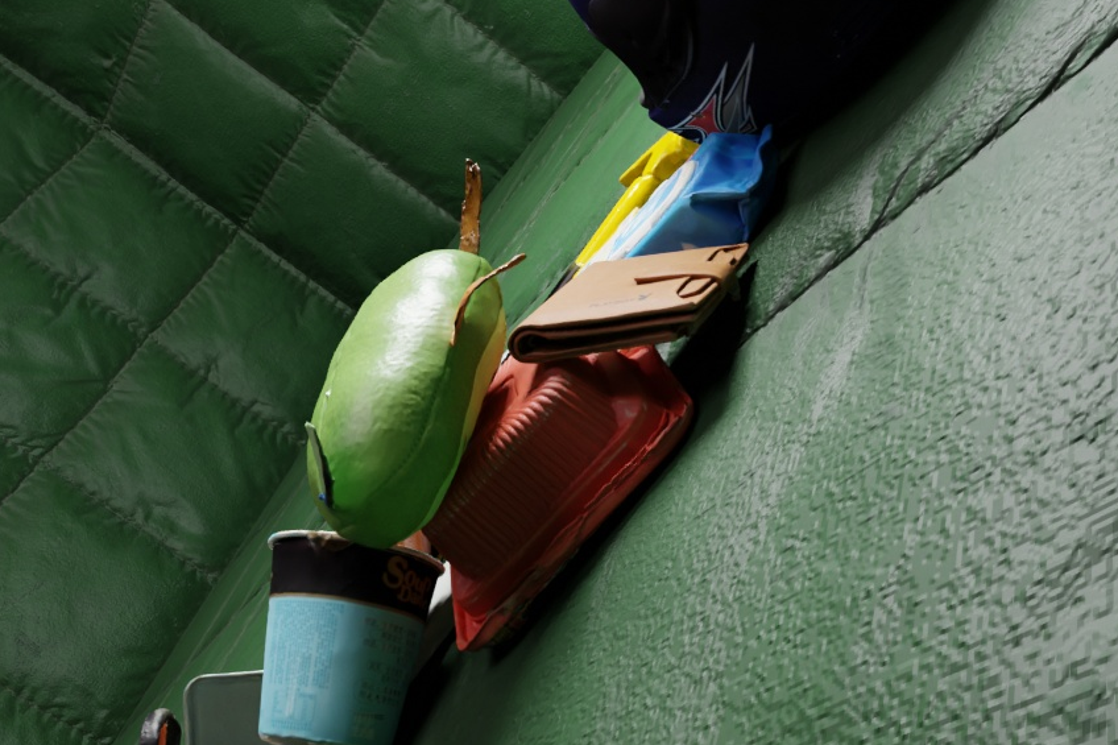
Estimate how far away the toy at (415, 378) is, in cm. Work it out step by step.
Edge pixels: (478, 169), (334, 530)
True span ≈ 21.7 cm
Span in pixels = √((478 - 334)² + (530 - 169)²) = 389 px
Focal length ≈ 1210 px
Distance = focal length · true span / span in pixels = 1210 · 21.7 / 389 = 67.5 cm
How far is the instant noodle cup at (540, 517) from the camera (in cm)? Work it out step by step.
Edge pixels: (685, 390), (455, 644)
True span ≈ 19.6 cm
Span in pixels = √((685 - 455)² + (644 - 390)²) = 343 px
Distance = focal length · true span / span in pixels = 1210 · 19.6 / 343 = 69.1 cm
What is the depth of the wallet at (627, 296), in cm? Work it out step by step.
Edge pixels: (509, 352), (747, 246)
True span ≈ 14.5 cm
Span in pixels = √((747 - 509)² + (352 - 246)²) = 261 px
Distance = focal length · true span / span in pixels = 1210 · 14.5 / 261 = 67.2 cm
